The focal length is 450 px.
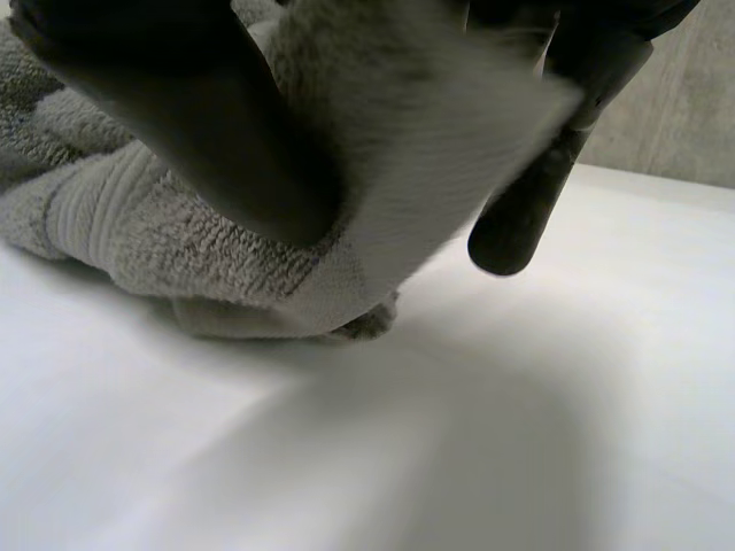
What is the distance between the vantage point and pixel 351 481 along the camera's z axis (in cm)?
12.9

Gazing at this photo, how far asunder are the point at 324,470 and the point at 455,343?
0.256 ft

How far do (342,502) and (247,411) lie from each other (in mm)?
46

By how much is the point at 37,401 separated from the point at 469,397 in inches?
5.85

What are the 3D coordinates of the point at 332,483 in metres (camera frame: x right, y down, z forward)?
(-0.009, 0.060, 0.128)

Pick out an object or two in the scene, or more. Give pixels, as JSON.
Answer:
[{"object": "towel", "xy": [173, 242]}]

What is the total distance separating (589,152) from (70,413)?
644 millimetres

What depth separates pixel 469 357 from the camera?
17.7cm

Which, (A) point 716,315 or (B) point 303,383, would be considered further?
(A) point 716,315

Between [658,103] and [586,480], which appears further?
[658,103]

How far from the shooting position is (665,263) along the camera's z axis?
27.3 centimetres

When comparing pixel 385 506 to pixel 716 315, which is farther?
pixel 716 315

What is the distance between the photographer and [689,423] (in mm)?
149

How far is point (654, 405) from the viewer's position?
155mm

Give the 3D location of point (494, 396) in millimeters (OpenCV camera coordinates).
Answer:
(46, 44, 159)

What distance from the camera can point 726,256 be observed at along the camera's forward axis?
292 millimetres

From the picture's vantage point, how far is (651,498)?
126 millimetres

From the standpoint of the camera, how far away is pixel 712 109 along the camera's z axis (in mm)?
513
